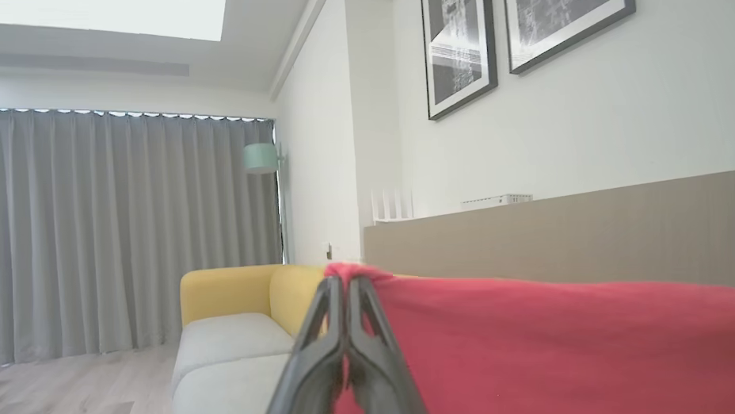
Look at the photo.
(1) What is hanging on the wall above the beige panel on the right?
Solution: Two framed pictures hang on the wall above the panel.
(2) Camera-to-point at (207, 15) range?
Solution: 9.2 feet
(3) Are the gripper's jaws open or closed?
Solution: Closed at the tips
(4) camera distance: the point at (164, 264) less than the point at (651, 83)? (yes/no)
Solution: No
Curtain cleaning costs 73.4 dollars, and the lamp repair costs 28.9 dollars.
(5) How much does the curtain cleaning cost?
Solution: 73.4 dollars
(6) how far away is the yellow-and-grey fabric sofa at (230, 294) from the camera in this shot
Solution: 8.9 feet
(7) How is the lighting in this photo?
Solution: The room is brightly lit, with an overexposed white area at the top left.
(8) What's the range from the camera to the point at (55, 268)?
Solution: 9.9 feet
